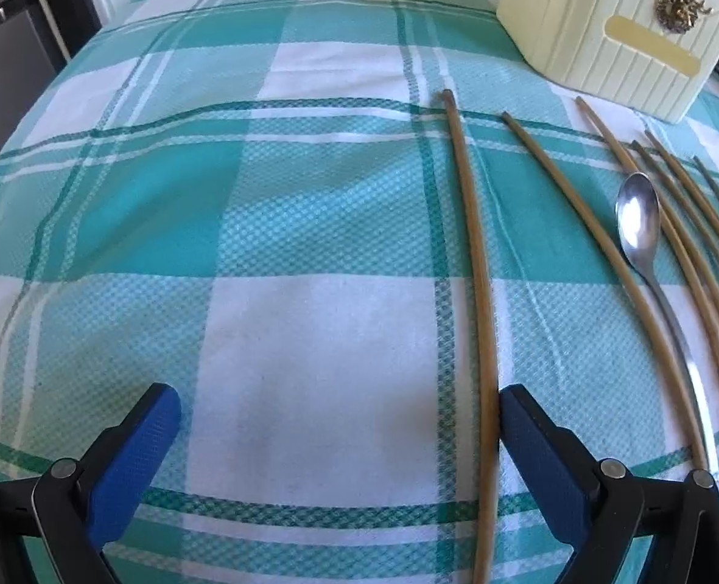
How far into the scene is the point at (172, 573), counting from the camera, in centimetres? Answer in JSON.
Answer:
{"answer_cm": 8.1}
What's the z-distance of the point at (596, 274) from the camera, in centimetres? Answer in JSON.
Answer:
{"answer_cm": 13.5}
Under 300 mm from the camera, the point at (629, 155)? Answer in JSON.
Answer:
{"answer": true}
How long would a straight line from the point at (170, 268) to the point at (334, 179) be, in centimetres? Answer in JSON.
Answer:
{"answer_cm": 7.3}
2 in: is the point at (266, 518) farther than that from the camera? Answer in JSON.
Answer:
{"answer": true}
